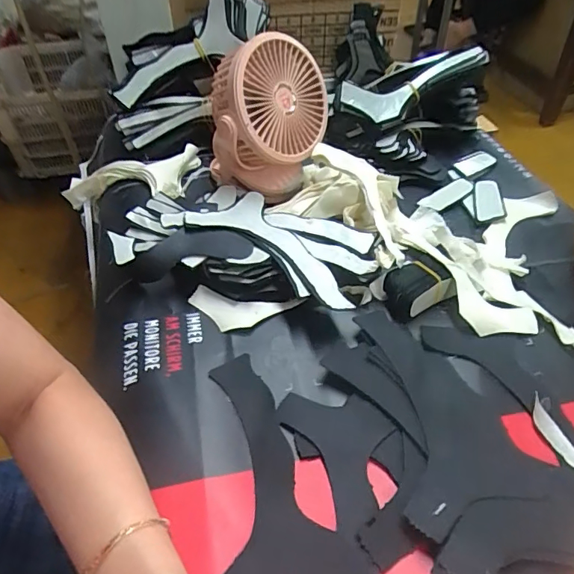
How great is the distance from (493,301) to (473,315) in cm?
3.5

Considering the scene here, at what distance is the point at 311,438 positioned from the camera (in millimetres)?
353

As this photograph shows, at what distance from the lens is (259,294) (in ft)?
1.446

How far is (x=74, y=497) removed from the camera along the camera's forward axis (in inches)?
10.51

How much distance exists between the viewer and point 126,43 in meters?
0.679

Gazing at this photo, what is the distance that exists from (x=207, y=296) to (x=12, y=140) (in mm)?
1411

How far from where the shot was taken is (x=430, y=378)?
383 millimetres

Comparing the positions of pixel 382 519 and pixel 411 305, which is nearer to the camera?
pixel 382 519

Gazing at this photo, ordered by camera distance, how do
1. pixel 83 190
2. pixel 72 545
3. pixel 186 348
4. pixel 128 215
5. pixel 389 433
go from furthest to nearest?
pixel 83 190, pixel 128 215, pixel 186 348, pixel 389 433, pixel 72 545

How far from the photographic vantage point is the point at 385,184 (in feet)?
1.638

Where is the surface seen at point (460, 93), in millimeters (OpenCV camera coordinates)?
(224, -251, 620)

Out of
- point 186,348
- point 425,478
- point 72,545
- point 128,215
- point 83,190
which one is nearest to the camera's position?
point 72,545

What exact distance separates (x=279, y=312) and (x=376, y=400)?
12.2cm

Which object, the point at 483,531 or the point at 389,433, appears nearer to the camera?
the point at 483,531

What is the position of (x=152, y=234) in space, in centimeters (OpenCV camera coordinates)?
(-14.2, -5.6, 50.6)

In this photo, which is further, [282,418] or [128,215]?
[128,215]

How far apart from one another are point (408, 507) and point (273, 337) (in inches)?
6.97

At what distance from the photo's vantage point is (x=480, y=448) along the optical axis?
0.340m

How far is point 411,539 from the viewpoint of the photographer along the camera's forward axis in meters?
0.304

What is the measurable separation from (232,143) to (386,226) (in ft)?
0.591

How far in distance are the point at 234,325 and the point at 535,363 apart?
0.257m

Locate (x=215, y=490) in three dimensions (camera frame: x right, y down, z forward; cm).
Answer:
(-4.9, 13.9, 32.7)

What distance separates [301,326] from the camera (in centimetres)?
43.6
